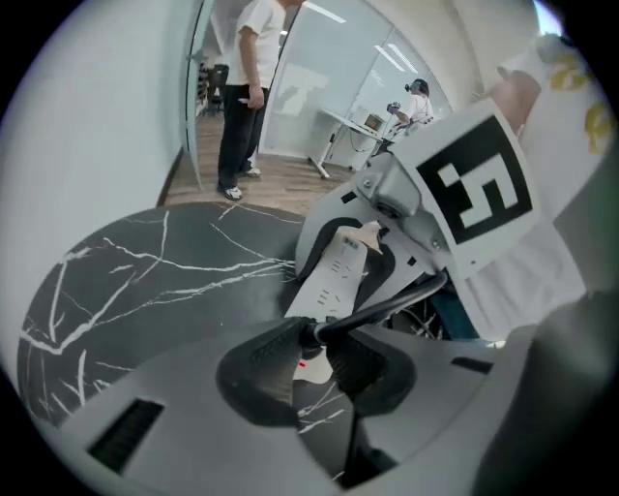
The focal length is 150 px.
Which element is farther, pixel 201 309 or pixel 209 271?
pixel 209 271

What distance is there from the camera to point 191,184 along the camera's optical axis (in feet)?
3.507

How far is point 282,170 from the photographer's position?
1.653 metres

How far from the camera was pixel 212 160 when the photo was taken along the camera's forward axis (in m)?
1.341

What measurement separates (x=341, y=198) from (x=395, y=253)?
0.197 feet

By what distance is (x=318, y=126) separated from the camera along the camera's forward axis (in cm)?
166.0

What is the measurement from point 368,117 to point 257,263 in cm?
278.5

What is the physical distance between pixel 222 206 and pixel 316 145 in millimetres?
2272

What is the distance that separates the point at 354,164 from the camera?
2392 millimetres

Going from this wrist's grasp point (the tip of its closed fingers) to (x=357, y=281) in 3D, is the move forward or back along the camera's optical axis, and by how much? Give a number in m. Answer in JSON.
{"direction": "forward", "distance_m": 0.046}

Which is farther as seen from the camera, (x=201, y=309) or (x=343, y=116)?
(x=343, y=116)

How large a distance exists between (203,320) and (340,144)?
2.573 meters

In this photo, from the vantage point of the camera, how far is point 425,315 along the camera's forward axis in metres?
0.208

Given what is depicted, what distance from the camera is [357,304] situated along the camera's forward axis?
0.137 metres

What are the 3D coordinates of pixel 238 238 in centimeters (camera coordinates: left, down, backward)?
(8.6, -1.2, -16.5)

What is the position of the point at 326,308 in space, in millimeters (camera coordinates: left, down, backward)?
(-15, 54, -125)

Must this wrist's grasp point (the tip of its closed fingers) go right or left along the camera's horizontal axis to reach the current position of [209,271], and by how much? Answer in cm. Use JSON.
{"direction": "left", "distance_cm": 11.1}

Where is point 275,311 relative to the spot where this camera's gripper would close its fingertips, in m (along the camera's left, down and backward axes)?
(0.042, 0.009, -0.025)

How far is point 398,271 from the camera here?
0.107 metres

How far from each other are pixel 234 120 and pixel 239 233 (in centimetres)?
106.3

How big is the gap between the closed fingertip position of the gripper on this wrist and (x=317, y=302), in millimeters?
16

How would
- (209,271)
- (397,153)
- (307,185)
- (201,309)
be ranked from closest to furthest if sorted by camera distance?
(397,153) → (201,309) → (209,271) → (307,185)

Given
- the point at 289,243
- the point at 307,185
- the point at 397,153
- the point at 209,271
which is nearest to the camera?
the point at 397,153

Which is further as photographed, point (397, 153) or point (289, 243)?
point (289, 243)

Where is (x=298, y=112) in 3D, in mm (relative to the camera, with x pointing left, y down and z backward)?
(143, -1685, -1420)

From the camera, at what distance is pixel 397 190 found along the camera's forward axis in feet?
0.221

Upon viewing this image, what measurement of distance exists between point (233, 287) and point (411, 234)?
15.8 cm
